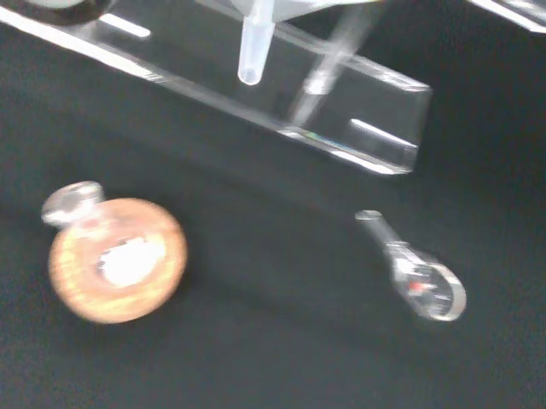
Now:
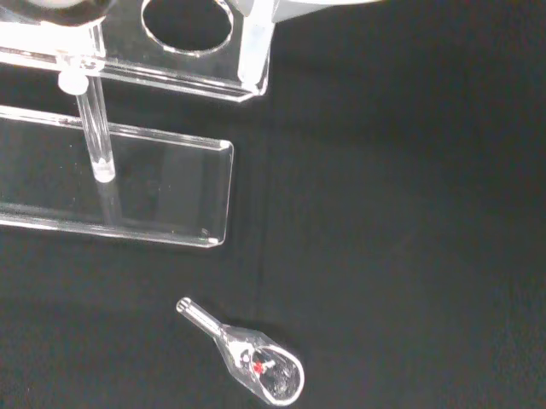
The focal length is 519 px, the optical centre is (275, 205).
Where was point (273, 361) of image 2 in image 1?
[434, 284]
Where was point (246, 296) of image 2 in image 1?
[414, 224]
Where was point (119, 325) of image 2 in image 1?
[307, 220]
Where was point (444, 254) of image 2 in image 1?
out of view
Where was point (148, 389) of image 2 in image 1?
[325, 279]
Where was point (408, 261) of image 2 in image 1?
out of view
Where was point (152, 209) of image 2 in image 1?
[342, 128]
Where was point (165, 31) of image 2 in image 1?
out of view
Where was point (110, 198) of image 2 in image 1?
[308, 110]
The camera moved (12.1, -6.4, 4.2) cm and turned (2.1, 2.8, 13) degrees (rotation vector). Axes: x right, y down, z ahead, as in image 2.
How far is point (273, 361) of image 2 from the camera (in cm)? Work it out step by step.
Match in image 1: (434, 284)
Lens distortion: small
Corrected for the turn = (434, 284) rotated by (-2.1, -2.8, -13) degrees = (423, 267)
Disparity in x = 423 - 273 = 150 px
Pixels from centre = 423 - 275 = 148 px
Depth = (focal length × move right - pixels from centre × move ahead) / disparity = (519 × 12.1 - 148 × 4.2) / 150 = (6279.9 - 621.6) / 150 = 5658.3 / 150 = 37.7 cm
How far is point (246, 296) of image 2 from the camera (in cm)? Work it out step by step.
Match in image 1: (414, 224)
Lens distortion: small
Corrected for the turn = (414, 224) rotated by (-2.1, -2.8, -13) degrees = (390, 214)
Disparity in x = 390 - 246 = 144 px
Pixels from centre = 390 - 275 = 115 px
Depth = (focal length × move right - pixels from centre × move ahead) / disparity = (519 × 12.1 - 115 × 4.2) / 144 = (6279.9 - 483) / 144 = 5796.9 / 144 = 40.3 cm
